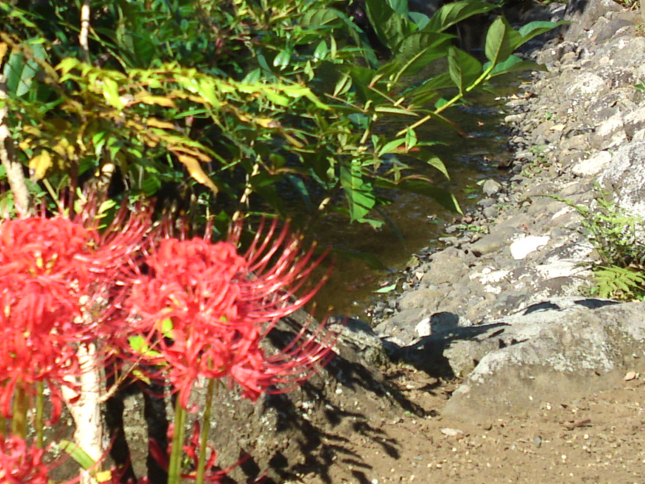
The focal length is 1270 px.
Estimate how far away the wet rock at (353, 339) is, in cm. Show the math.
Edge pixels: (333, 315), (379, 369)
Real span ≈ 19.9 cm
Span in pixels = √((379 − 333)² + (369 − 315)²) = 71 px
Distance from the camera = focal length × real span ÷ span in pixels = 1270 × 19.9 ÷ 71 = 356.0 cm
